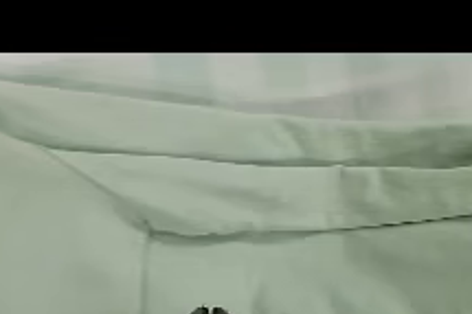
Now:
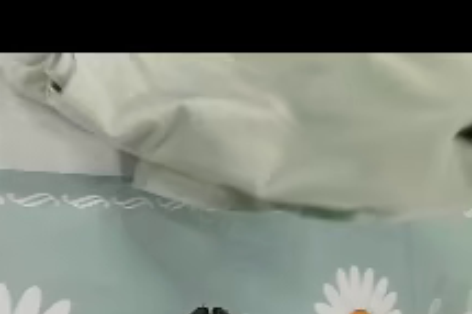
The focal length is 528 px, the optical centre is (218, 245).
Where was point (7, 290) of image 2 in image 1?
out of view
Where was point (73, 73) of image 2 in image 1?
out of view
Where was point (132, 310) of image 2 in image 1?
out of view
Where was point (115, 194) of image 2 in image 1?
out of view
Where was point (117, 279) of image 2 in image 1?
out of view
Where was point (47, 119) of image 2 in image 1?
out of view
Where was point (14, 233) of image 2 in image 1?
out of view
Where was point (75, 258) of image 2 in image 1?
out of view
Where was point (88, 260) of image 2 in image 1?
out of view
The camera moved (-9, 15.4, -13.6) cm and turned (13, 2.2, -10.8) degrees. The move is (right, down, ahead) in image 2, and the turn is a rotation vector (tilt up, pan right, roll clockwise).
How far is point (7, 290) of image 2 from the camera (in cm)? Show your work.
In image 1: out of view, so can't triangulate
Estimated depth ≈ 32.7 cm
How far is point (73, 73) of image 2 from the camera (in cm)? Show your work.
In image 1: out of view, so can't triangulate
Estimated depth ≈ 36.1 cm
